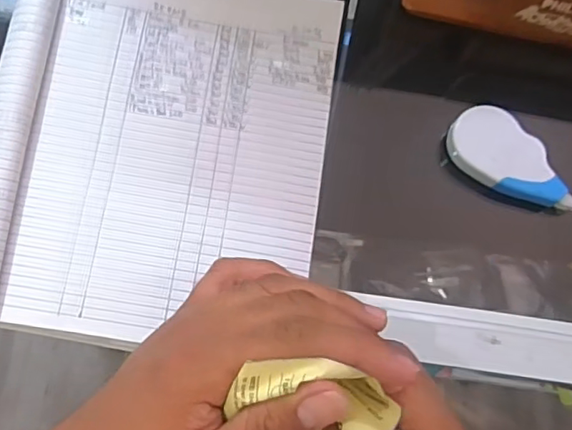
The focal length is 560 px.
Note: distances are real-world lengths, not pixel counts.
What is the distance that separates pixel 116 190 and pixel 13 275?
0.080 meters

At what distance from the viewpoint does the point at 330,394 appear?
0.676ft

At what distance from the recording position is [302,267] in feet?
1.175

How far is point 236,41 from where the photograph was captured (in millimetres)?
387

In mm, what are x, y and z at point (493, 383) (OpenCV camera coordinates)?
(482, 398, 1347)

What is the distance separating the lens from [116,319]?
1.087 ft

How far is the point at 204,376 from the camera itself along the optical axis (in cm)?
20.8

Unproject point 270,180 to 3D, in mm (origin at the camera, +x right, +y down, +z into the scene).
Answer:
(-12, -22, 369)

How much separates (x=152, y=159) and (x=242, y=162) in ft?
0.191

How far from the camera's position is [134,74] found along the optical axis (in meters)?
0.372

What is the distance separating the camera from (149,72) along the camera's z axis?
14.69 inches

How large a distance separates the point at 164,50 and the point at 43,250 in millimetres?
156

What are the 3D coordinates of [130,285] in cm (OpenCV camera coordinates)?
(-9.7, 4.3, 33.8)

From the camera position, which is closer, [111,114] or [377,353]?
[377,353]

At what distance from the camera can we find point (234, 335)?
21.4 cm

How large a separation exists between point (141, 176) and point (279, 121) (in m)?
0.099

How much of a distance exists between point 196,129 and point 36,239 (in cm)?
12.2

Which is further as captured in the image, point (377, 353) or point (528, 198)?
point (528, 198)

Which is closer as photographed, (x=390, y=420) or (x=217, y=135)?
(x=390, y=420)

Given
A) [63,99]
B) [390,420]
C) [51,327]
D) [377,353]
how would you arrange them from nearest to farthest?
1. [377,353]
2. [390,420]
3. [51,327]
4. [63,99]

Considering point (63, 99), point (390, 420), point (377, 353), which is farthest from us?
point (63, 99)

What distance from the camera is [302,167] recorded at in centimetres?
37.4
